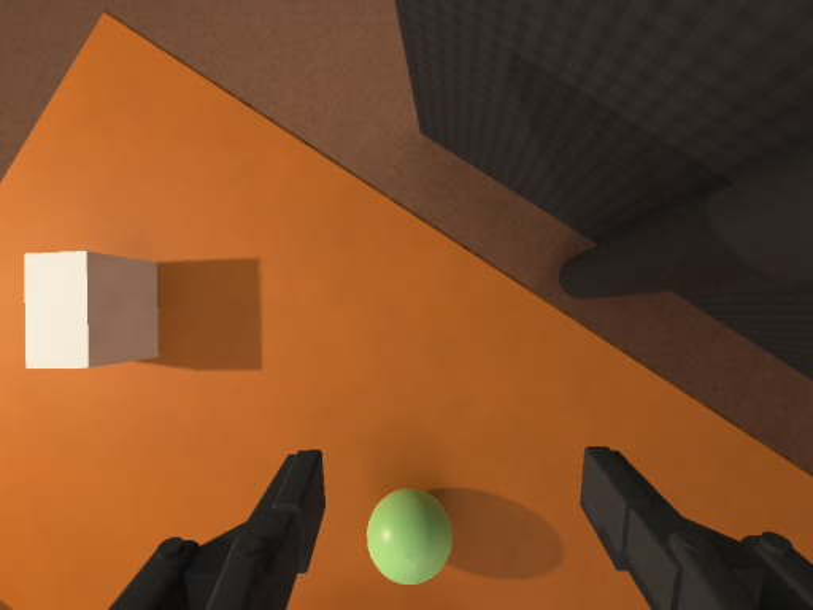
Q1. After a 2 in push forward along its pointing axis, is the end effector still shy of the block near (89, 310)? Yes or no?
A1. Yes

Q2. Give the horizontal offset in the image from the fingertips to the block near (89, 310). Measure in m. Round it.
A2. Left: 0.16 m

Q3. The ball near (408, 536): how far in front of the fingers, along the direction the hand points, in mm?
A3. 53 mm

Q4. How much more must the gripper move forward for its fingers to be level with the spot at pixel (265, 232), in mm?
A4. 131 mm

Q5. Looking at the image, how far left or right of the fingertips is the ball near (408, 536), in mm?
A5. Left: 12 mm

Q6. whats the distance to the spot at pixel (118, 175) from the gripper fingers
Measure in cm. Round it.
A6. 25 cm

